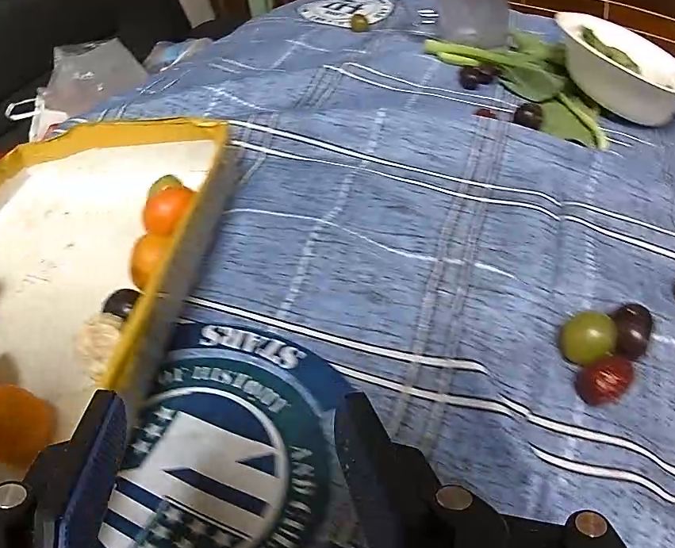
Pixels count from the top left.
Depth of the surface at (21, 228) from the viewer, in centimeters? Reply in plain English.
The camera sees the surface at (21, 228) at a depth of 28.2 cm.
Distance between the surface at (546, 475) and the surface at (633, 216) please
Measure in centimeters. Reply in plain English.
The vector from the surface at (546, 475) to the surface at (633, 216) has a length of 18.4 cm.
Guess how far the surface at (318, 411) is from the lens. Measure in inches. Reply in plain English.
The surface at (318, 411) has a depth from the camera of 7.6 in.
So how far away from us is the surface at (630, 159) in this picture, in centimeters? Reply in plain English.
The distance between the lens and the surface at (630, 159) is 31.1 cm.
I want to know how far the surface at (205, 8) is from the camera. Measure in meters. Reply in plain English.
The surface at (205, 8) sits 1.520 m from the camera.
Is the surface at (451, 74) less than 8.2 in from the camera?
No
